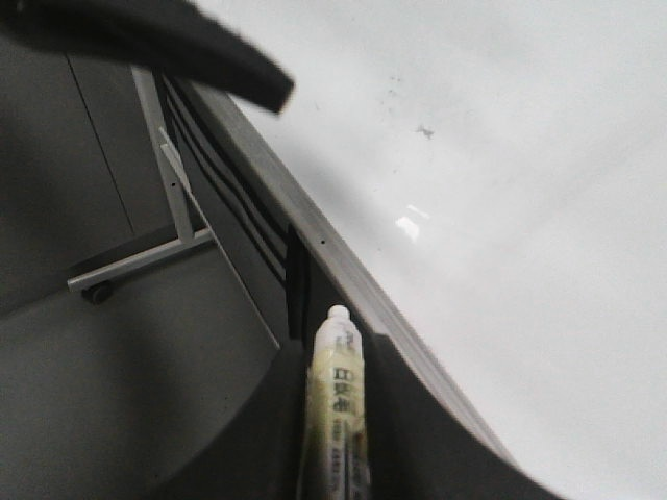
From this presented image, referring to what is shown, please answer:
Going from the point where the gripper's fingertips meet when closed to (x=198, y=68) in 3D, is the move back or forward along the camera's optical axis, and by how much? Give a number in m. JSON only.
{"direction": "forward", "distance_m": 0.031}

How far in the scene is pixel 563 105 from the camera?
25.9cm

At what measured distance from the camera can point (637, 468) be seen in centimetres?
21.1

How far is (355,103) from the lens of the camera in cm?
33.3

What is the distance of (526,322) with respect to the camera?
9.70 inches

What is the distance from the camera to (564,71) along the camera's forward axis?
0.860 ft

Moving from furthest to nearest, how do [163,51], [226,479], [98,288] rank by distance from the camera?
[98,288]
[163,51]
[226,479]

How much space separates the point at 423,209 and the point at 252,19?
0.23 metres

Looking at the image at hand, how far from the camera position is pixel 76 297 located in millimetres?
1452

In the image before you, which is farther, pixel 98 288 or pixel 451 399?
pixel 98 288

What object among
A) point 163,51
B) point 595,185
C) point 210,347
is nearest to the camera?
point 163,51

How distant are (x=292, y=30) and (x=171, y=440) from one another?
1061 millimetres

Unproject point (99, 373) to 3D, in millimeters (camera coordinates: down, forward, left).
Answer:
(340, 1303, 604)

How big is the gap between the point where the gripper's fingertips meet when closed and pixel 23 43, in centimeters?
15.3

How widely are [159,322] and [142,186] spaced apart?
36.9 centimetres

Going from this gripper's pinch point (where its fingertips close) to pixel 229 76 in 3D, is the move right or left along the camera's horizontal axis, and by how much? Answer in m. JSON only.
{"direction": "left", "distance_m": 0.032}

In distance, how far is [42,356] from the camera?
1.36m

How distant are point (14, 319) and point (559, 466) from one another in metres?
1.58

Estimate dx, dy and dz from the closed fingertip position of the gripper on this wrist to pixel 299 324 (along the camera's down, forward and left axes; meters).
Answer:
(0.070, 0.491, 0.047)

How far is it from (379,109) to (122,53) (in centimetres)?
19.0

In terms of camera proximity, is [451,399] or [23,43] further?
[451,399]

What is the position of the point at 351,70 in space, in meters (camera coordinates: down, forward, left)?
(-0.113, 0.341, -0.009)

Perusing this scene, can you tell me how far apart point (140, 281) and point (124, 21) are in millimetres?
1376

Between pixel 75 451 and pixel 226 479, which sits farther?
pixel 75 451

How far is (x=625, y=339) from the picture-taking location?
22.3 cm

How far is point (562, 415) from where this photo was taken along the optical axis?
0.23 m

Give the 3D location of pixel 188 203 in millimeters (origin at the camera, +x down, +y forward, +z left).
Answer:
(-90, 1283, 376)
